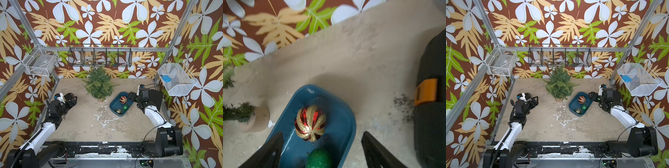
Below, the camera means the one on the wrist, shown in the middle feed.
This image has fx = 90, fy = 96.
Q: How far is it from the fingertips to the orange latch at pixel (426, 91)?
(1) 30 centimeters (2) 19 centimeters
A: 2
